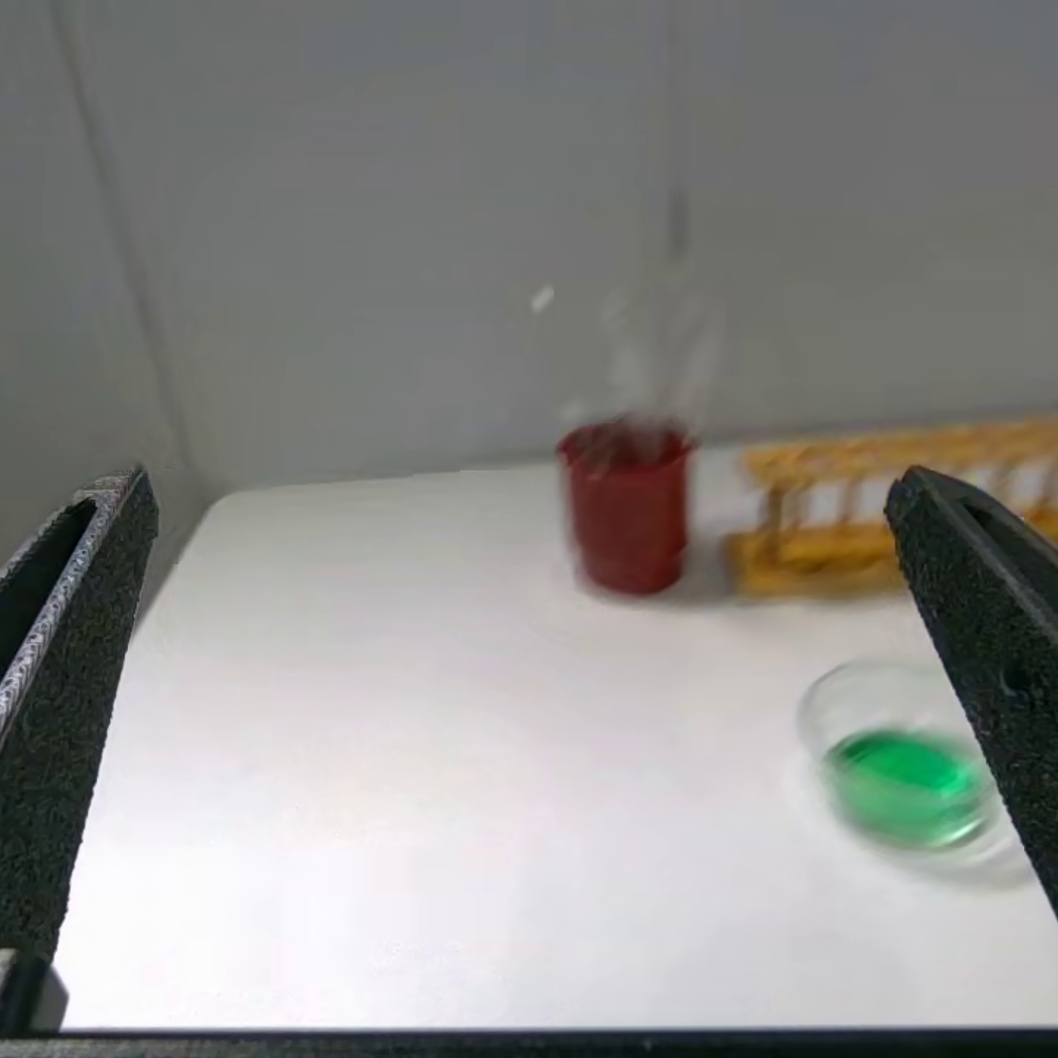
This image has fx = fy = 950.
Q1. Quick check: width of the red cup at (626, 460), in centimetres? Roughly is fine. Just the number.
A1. 7

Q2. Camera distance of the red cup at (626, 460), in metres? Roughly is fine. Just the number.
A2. 0.60

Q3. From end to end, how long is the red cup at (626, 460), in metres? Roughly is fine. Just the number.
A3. 0.11

